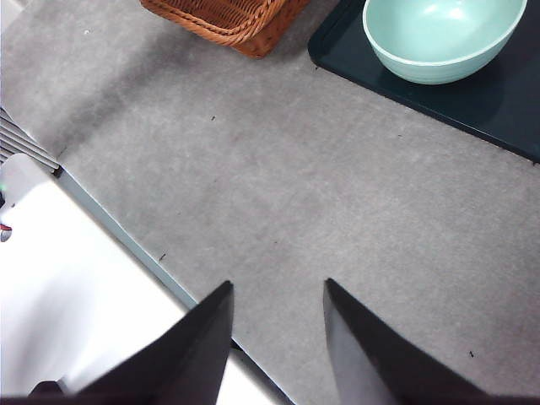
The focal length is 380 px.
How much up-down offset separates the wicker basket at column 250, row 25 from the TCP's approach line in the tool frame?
0.096 m up.
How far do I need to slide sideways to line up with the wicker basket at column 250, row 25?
0.025 m to the left.
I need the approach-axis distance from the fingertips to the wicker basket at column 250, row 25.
0.289 m.
